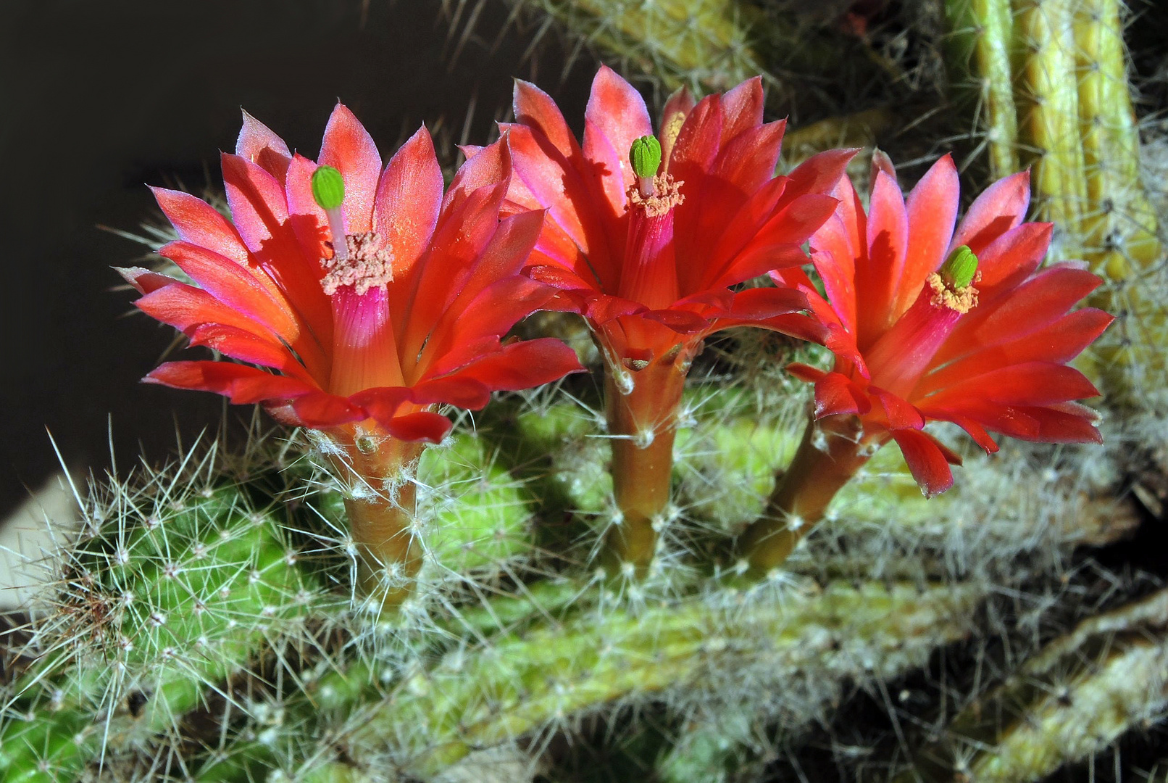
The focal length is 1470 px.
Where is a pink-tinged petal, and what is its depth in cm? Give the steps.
Pixel: (1026, 347)
Edge pixels: (918, 391), (1112, 319)
Apparent size = sqrt((1112 - 918)**2 + (391 - 319)**2) = 207 px
Real size ~ 2.8 cm
Depth = focal length * real size / apparent size = 1470 * 2.8 / 207 = 19.9 cm
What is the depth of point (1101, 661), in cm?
26.4
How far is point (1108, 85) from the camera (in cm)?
26.3
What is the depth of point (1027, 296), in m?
0.201
